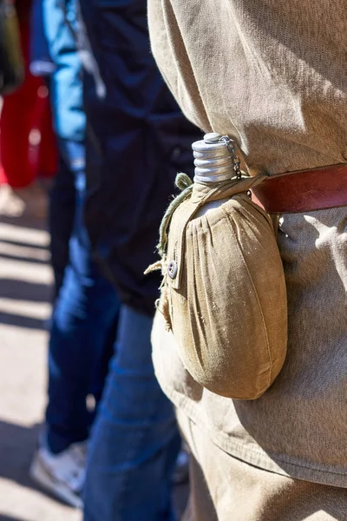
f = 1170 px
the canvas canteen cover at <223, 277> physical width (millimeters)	92
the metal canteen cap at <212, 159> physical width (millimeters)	28
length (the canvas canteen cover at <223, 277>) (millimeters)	200
